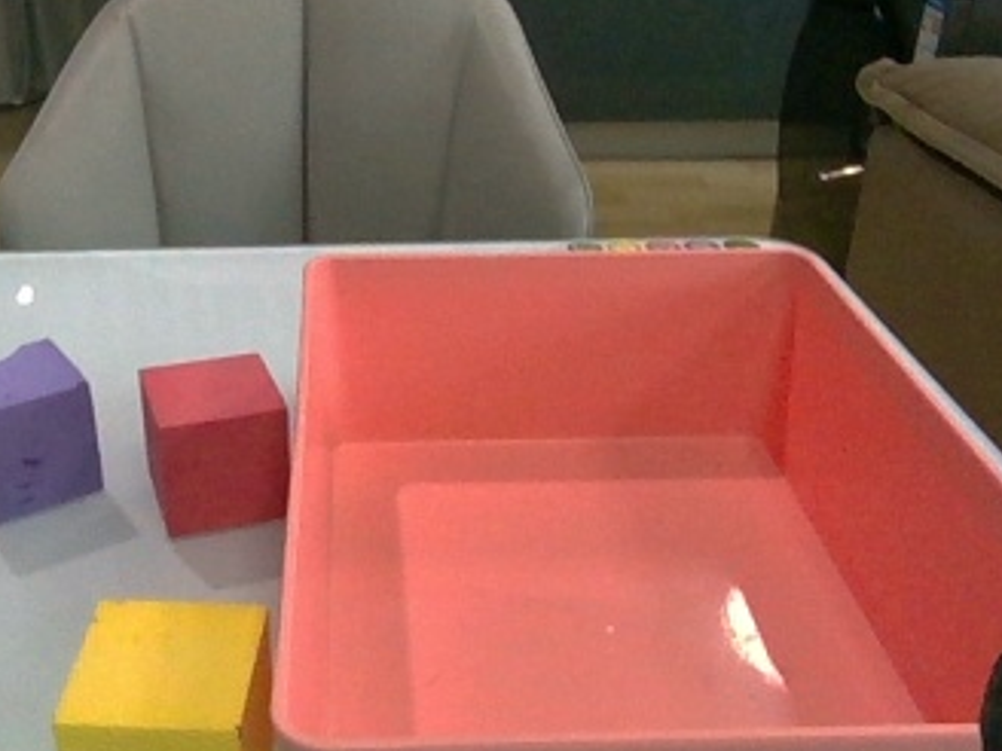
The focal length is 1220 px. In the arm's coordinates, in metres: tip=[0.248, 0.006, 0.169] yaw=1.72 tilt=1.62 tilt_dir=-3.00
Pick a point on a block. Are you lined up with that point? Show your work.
Block: pixel (166, 697)
Spot straight below the gripper: below the picture
Error right in the picture ~ -0.065 m
Error up in the picture ~ 0.221 m
Picture right, in the arm's axes = (cos(yaw), sin(yaw)) = (cos(1.72), sin(1.72)) = (-0.149, 0.989)
Picture up, in the arm's axes = (-sin(yaw), cos(yaw)) = (-0.989, -0.149)
Move = error right * picture right + error up * picture up = -0.065 * (-0.149, 0.989) + 0.221 * (-0.989, -0.149) = (-0.209, -0.097) m
New position = tip + move = (0.248, 0.006) + (-0.209, -0.097) = (0.039, -0.091) m
Length of the move = sqrt((-0.209)**2 + (-0.097)**2) = 0.230 m
Lined up (within 0.02 m)? 0.230 >= 0.02, so no
